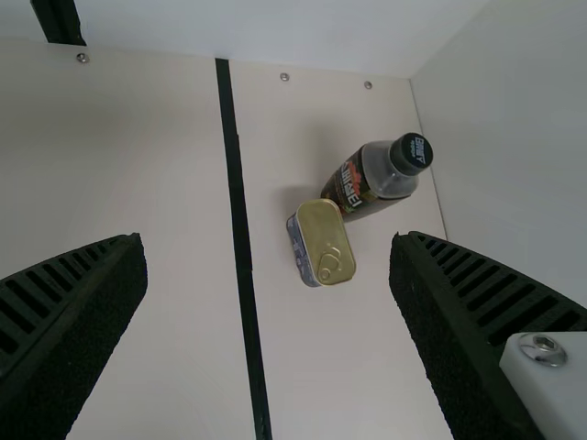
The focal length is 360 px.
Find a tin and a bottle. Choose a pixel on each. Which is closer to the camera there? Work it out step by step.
Tin: at (326, 240), depth ≈ 41.9 cm
Bottle: at (371, 183), depth ≈ 37.2 cm
Compare the depths: 37.2 < 41.9
Closer: bottle
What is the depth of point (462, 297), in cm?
8.3
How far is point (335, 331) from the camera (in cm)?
44.1
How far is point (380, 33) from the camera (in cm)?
48.9
